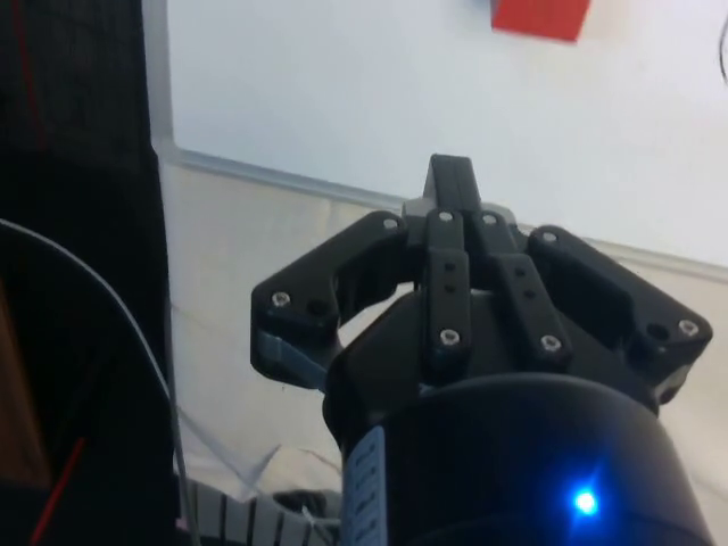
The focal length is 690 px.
Input: Guess how far the spot at pixel x=76, y=215 is from the lens. Reply in plain English.
Output: Estimated at 59.0 inches.
Input: How far away from the viewer does the spot at pixel x=99, y=57 sit? Reply in plain English.
Output: That's 50.0 inches.
Input: Report the depth value at the spot at pixel x=258, y=109. Reply in plain English.
Output: Around 19.9 inches.
Input: Tell me the distance from the camera to the spot at pixel x=88, y=74. Reply in plain English.
Output: It's 51.1 inches away.
Input: How much farther away does the spot at pixel x=189, y=31 sit than the spot at pixel x=364, y=358? Reply in plain English.
Output: Depth difference is 12.8 inches.
Input: How far would I have to move to get from the spot at pixel x=296, y=312 to the spot at pixel x=76, y=215 in a straight line? Reply in plain English.
Output: They're about 58.2 inches apart.
